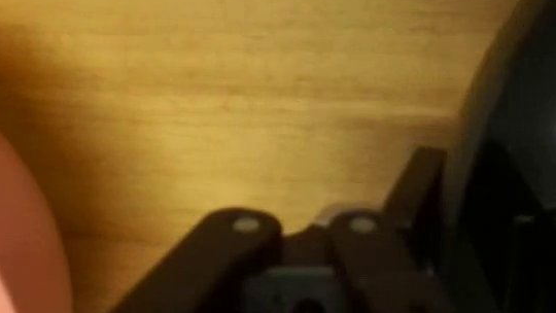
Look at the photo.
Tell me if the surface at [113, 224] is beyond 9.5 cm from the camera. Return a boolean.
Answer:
true
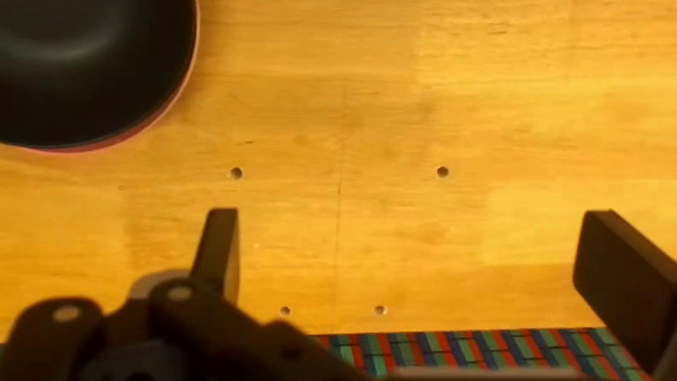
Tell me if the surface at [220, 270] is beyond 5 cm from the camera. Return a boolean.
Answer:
true
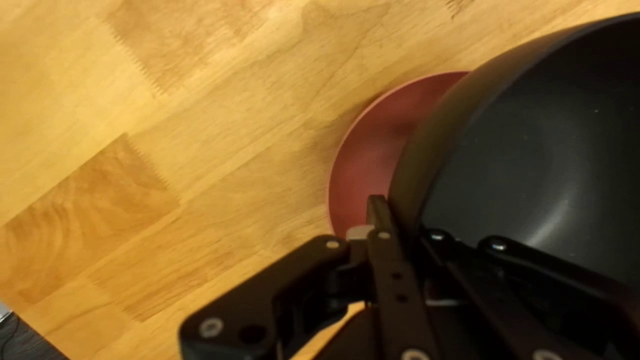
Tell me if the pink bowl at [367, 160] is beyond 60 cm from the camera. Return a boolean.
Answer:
false
